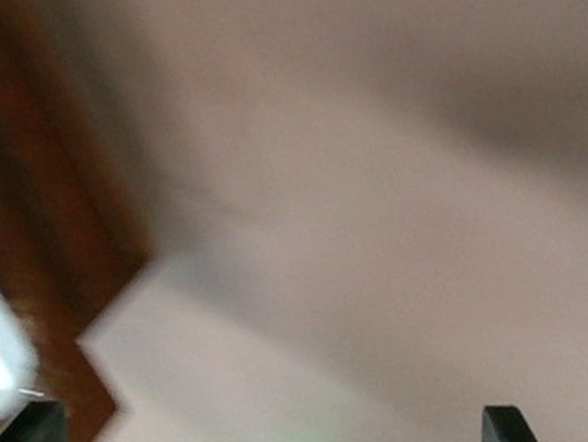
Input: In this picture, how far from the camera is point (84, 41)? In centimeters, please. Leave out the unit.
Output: 40.5
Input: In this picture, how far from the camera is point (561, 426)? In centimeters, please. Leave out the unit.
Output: 42.0
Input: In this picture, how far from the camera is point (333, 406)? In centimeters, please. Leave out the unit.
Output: 54.1
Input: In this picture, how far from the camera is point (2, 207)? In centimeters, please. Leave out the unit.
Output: 41.0
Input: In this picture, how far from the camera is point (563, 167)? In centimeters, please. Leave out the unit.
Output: 30.2
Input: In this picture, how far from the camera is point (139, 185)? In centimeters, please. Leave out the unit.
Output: 47.6
